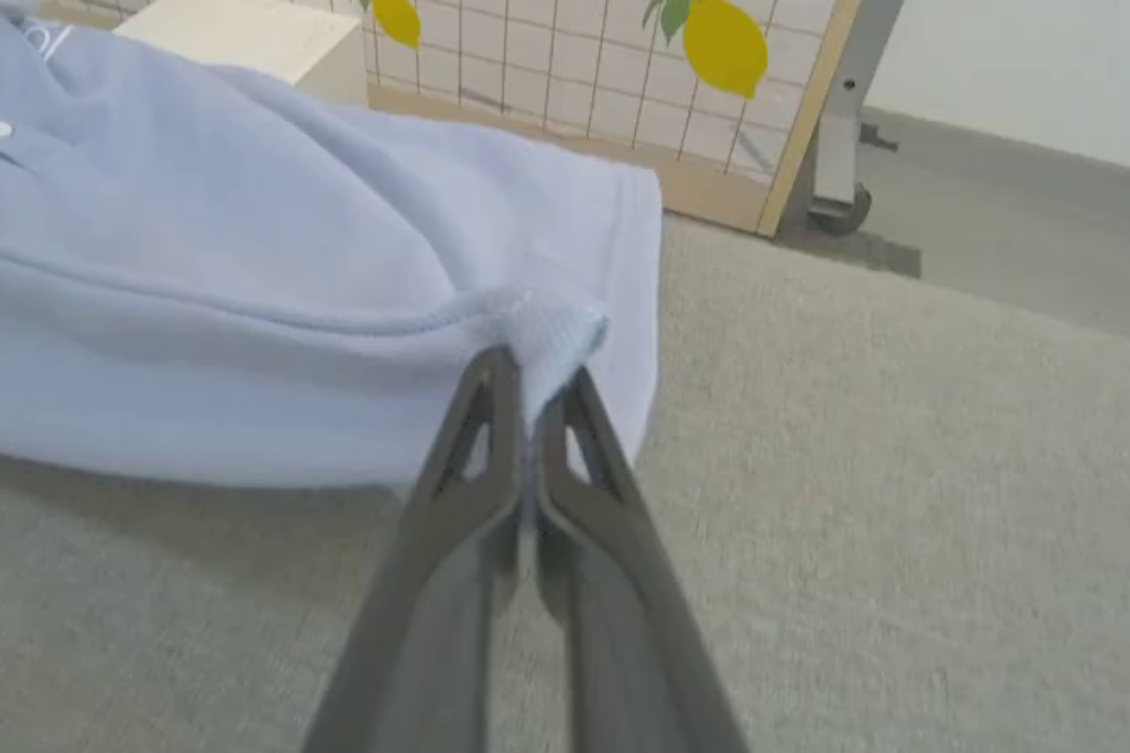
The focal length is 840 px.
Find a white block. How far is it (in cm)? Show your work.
Location: (215, 24)
Edge pixels: (144, 10), (364, 65)
Size in pixels = √((364 − 144)² + (65 − 10)²) = 227 px
True size ≈ 24.1 cm
Distance from the camera = focal length × true size / size in pixels = 840 × 24.1 / 227 = 89.2 cm
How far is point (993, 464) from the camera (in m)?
0.270
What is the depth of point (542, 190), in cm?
30.0
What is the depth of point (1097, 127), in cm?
88.0
